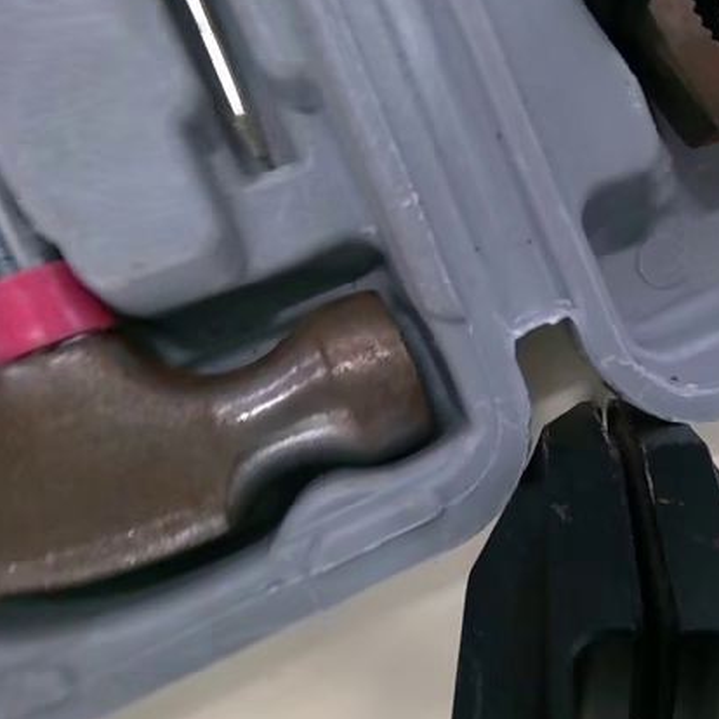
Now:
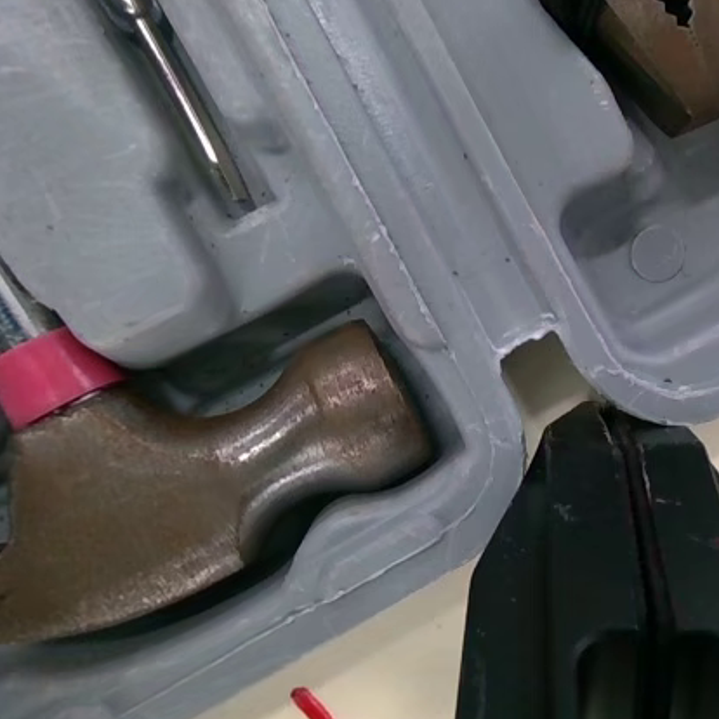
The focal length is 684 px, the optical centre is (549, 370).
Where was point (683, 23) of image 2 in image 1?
moved
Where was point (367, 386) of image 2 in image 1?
moved
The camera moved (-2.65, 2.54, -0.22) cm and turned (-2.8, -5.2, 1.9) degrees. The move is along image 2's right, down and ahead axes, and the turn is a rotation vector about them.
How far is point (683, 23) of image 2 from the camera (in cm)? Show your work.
Same point in image 1: it moved, so can't triangulate
Depth ~ 9.2 cm
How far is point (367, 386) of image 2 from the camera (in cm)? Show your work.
Same point in image 1: it moved, so can't triangulate
Depth ~ 8.8 cm
